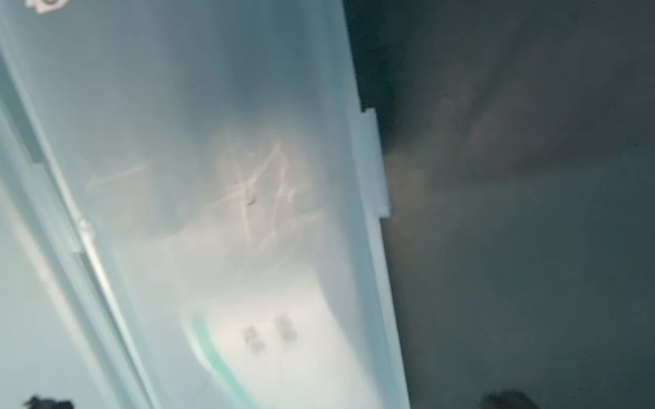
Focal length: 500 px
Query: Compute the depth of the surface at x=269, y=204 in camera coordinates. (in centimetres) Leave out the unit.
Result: 12.1
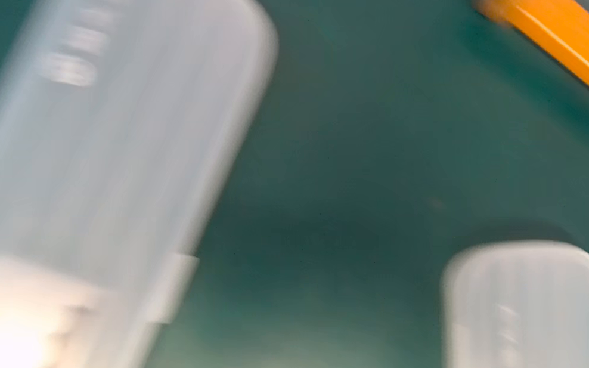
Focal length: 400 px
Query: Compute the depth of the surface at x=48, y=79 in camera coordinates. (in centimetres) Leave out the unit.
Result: 15.4
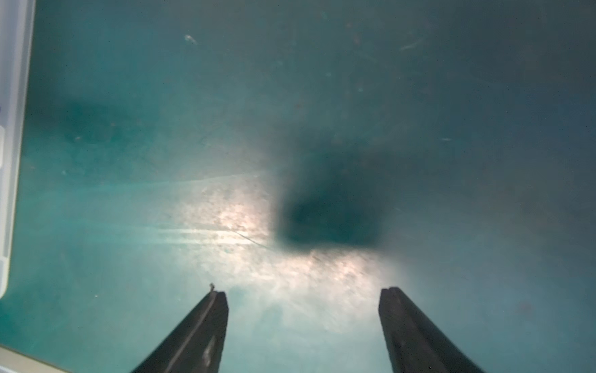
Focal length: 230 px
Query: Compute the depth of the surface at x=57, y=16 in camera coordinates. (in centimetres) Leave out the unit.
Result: 13.2
